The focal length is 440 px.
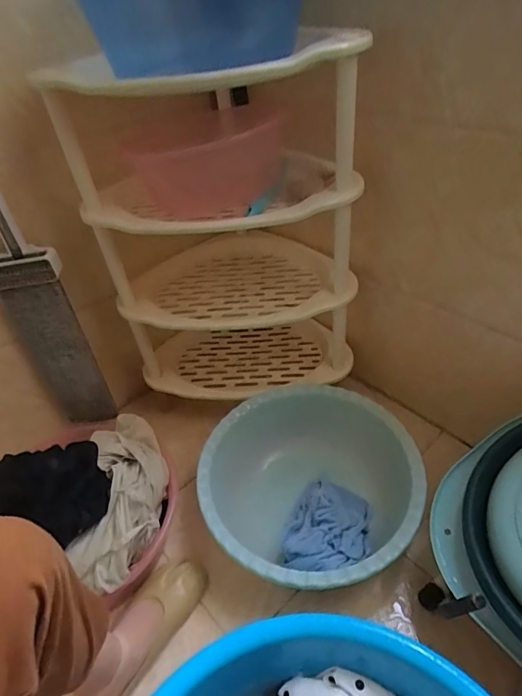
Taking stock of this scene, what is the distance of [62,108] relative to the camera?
0.606 m

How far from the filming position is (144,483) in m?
0.666

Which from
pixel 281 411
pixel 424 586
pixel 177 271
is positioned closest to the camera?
pixel 424 586

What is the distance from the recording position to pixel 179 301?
884 millimetres

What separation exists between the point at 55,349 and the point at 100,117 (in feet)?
1.357

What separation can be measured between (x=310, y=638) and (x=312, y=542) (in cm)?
16.8

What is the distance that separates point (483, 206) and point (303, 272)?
362mm

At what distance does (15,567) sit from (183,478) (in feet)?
1.927

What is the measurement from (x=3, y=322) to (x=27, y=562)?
0.548 m

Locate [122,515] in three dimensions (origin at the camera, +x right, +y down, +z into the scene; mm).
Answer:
(-200, 242, 630)

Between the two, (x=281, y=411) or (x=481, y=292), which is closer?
(x=481, y=292)

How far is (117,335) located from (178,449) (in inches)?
11.10

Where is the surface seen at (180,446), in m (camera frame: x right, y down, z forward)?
(-0.178, 0.218, 0.964)

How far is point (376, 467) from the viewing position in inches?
32.79

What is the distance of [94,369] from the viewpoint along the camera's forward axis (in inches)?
33.67

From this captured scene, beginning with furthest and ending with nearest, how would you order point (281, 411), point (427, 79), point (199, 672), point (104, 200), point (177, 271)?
point (177, 271) → point (281, 411) → point (104, 200) → point (427, 79) → point (199, 672)

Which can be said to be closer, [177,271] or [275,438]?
[275,438]

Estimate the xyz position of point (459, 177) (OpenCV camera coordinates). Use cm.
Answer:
(30.6, -26.3, 67.3)

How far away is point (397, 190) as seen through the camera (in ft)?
2.429

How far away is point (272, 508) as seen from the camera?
85.3 centimetres

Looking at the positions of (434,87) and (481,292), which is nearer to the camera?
(434,87)

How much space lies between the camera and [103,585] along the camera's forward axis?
59.1 centimetres

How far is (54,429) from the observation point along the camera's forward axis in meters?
0.883
